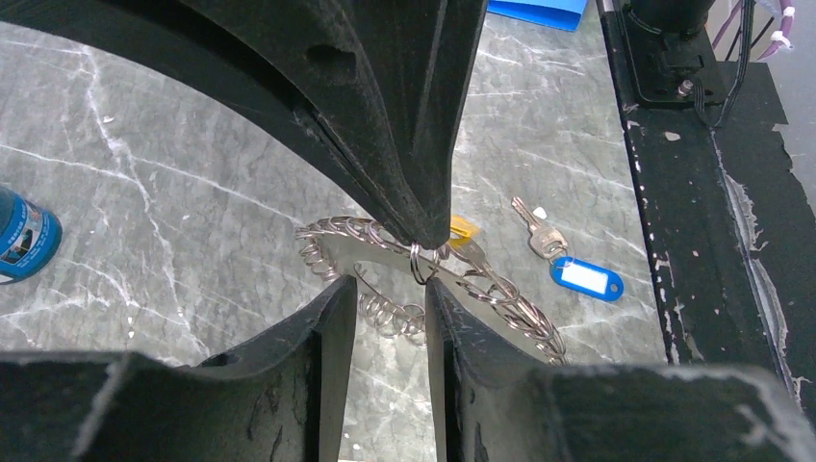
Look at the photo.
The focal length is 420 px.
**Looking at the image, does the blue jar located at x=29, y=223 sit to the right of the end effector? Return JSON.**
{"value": false}

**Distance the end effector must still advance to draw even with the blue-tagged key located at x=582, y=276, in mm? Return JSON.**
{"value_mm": 77}

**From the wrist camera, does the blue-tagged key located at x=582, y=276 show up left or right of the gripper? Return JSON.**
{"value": "right"}

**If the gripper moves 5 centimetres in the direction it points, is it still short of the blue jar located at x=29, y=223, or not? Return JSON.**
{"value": true}

